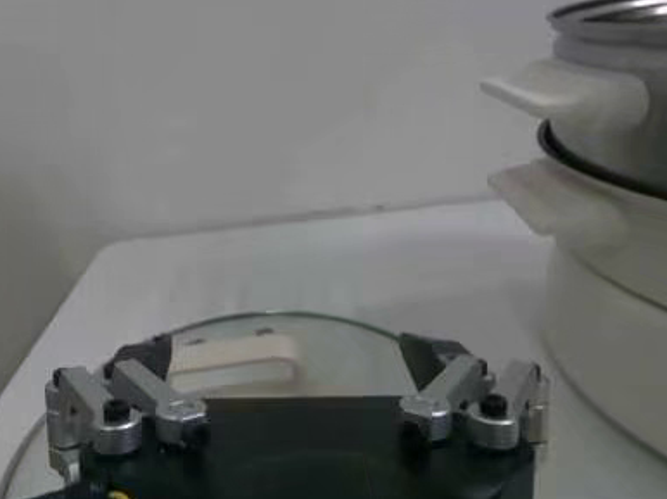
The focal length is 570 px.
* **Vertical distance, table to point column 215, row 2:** 250 mm.
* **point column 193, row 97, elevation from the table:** 157 mm.
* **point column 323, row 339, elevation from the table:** 0 mm.
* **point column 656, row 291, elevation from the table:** 98 mm.
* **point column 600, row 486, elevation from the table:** 0 mm.
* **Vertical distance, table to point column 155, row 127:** 129 mm.
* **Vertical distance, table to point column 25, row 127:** 148 mm.
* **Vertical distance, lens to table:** 251 mm.
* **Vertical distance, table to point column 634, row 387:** 41 mm.
